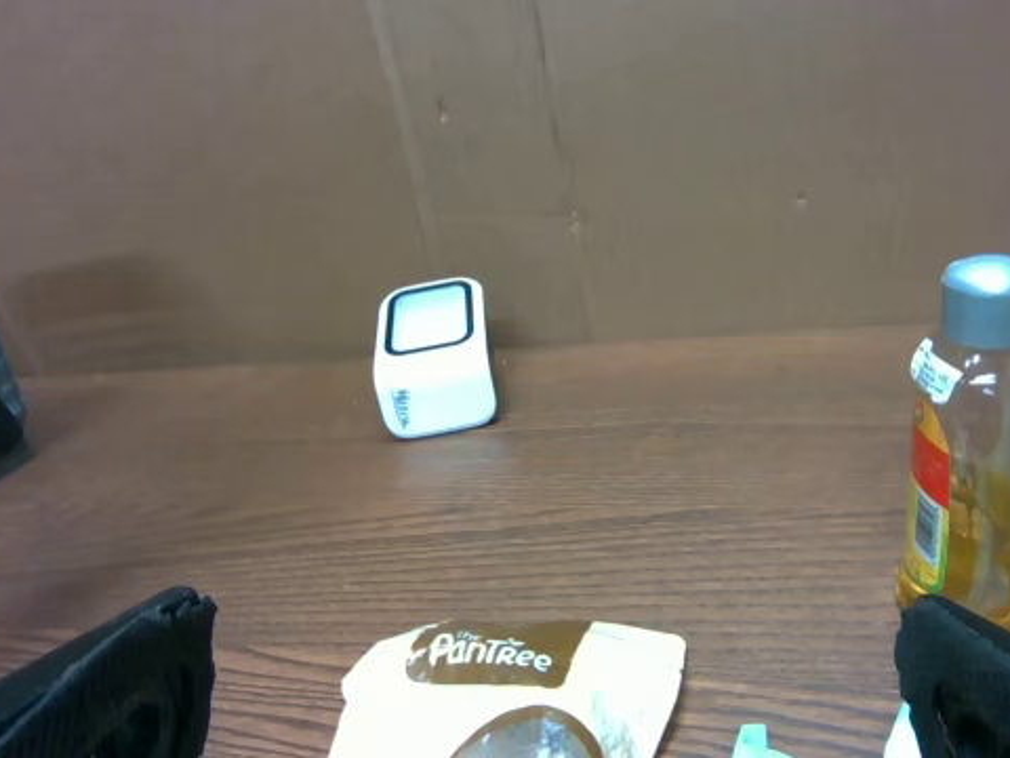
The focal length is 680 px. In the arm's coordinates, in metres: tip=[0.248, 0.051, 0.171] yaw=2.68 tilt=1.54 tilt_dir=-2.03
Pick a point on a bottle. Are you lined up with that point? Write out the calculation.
Bottle: pixel (979, 365)
Where the gripper would land if lowered vertically: below the image
Offset right in the image ≈ 0.137 m
Offset up in the image ≈ 0.149 m
Image right, in the arm's axes = (cos(yaw), sin(yaw)) = (cos(2.68), sin(2.68)) = (-0.895, 0.445)
Image up, in the arm's axes = (-sin(yaw), cos(yaw)) = (-0.445, -0.895)
Move = offset right × image right + offset up × image up = 0.137 × (-0.895, 0.445) + 0.149 × (-0.445, -0.895) = (-0.189, -0.072) m
New position = tip + move = (0.248, 0.051) + (-0.189, -0.072) = (0.059, -0.021) m
Distance to move = √((-0.189)² + (-0.072)²) = 0.202 m
Lined up (within 0.02 m)? 0.202 ≥ 0.02, so no
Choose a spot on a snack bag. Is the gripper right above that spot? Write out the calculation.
Snack bag: pixel (558, 687)
Where the gripper would land if lowered vertically: below the image
Offset right in the image ≈ -0.030 m
Offset up in the image ≈ 0.114 m
Image right, in the arm's axes = (cos(yaw), sin(yaw)) = (cos(2.68), sin(2.68)) = (-0.895, 0.445)
Image up, in the arm's axes = (-sin(yaw), cos(yaw)) = (-0.445, -0.895)
Move = offset right × image right + offset up × image up = -0.030 × (-0.895, 0.445) + 0.114 × (-0.445, -0.895) = (-0.024, -0.115) m
New position = tip + move = (0.248, 0.051) + (-0.024, -0.115) = (0.224, -0.064) m
Distance to move = √((-0.024)² + (-0.115)²) = 0.117 m
Lined up (within 0.02 m)? 0.117 ≥ 0.02, so no
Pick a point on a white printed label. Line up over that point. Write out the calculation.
White printed label: pixel (937, 375)
Where the gripper would land if lowered vertically: below the image
Offset right in the image ≈ 0.126 m
Offset up in the image ≈ 0.155 m
Image right, in the arm's axes = (cos(yaw), sin(yaw)) = (cos(2.68), sin(2.68)) = (-0.895, 0.445)
Image up, in the arm's axes = (-sin(yaw), cos(yaw)) = (-0.445, -0.895)
Move = offset right × image right + offset up × image up = 0.126 × (-0.895, 0.445) + 0.155 × (-0.445, -0.895) = (-0.182, -0.083) m
New position = tip + move = (0.248, 0.051) + (-0.182, -0.083) = (0.066, -0.032) m
Distance to move = √((-0.182)² + (-0.083)²) = 0.200 m
Lined up before moving (within 0.02 m)? 0.200 ≥ 0.02, so no
